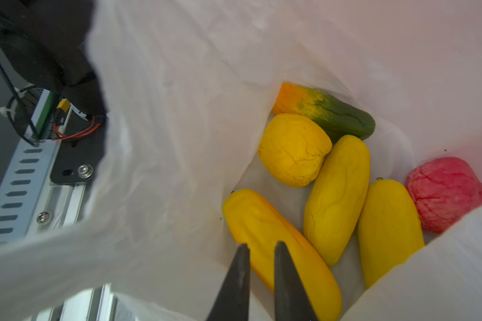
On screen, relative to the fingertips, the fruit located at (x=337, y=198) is higher.
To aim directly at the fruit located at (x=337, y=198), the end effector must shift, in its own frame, down.
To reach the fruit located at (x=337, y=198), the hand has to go right.
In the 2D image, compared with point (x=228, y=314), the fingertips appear higher.
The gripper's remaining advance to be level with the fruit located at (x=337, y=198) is 97 mm.
